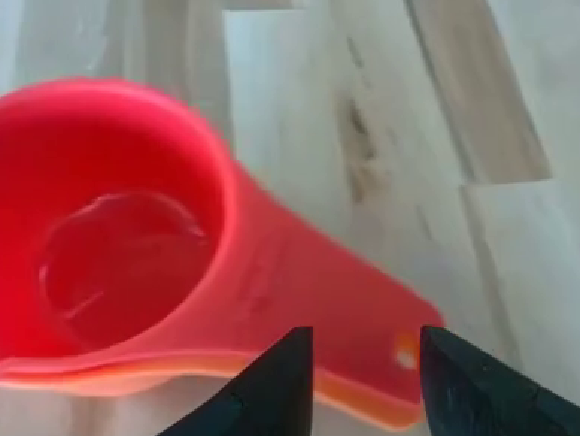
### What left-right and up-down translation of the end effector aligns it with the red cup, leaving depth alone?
Left 8.5 centimeters and up 0.0 centimeters.

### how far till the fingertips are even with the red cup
5.3 centimeters.

